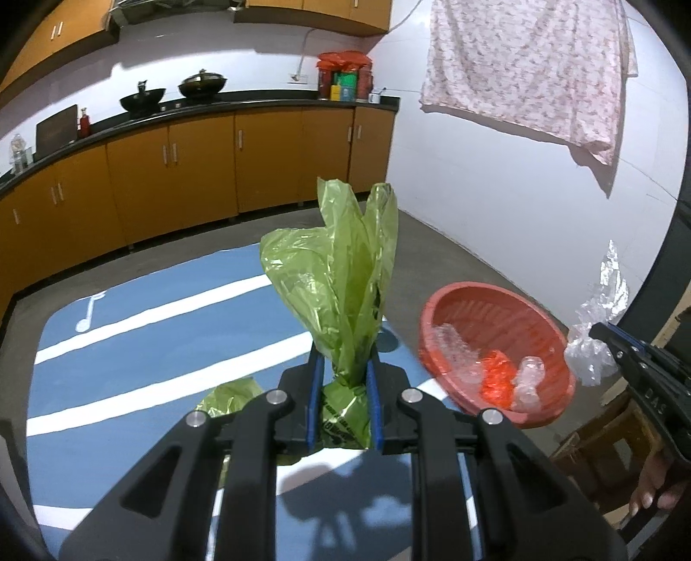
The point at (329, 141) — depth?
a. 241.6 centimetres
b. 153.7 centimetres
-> b
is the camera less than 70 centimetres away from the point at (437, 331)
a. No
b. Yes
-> b
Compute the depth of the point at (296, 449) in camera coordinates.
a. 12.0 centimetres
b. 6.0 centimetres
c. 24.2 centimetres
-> b
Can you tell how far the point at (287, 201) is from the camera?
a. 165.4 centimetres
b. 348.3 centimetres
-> a
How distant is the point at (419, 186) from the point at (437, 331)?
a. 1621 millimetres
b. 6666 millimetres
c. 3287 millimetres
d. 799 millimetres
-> a
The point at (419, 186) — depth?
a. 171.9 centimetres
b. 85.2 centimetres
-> a
